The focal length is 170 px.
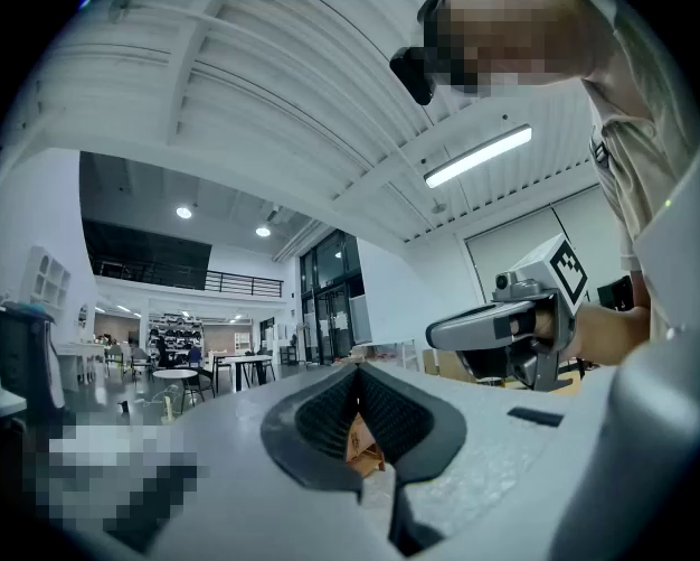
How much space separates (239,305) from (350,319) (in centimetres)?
458.0

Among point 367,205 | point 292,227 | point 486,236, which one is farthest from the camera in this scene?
point 292,227

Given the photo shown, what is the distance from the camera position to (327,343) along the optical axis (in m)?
5.605

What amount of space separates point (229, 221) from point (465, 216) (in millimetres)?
8337

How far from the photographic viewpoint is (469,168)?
1.252 metres

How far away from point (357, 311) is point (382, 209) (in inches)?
126.37

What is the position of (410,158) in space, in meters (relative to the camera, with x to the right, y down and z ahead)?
(0.601, -1.214, 1.401)

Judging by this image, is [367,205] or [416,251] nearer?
[367,205]

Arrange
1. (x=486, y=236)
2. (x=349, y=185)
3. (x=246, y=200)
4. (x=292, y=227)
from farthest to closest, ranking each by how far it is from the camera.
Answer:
(x=292, y=227) > (x=246, y=200) > (x=486, y=236) > (x=349, y=185)

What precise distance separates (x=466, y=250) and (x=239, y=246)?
320.28 inches

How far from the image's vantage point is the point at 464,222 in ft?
8.601

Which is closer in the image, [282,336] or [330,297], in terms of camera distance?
[330,297]

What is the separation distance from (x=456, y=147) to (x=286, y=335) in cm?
799.3

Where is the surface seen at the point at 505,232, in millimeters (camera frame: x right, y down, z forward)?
(2746, -848, 2263)

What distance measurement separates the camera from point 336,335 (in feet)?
17.435

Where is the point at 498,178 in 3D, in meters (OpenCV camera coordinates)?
(2.152, -1.488, 1.736)

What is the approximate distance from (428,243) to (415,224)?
0.582 meters

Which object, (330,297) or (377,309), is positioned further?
(330,297)

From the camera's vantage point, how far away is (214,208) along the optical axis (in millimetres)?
5414

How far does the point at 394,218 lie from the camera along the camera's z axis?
2.576 m

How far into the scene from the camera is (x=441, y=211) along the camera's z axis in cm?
181.7

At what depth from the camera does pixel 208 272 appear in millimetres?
5641

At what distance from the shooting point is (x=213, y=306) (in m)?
5.579
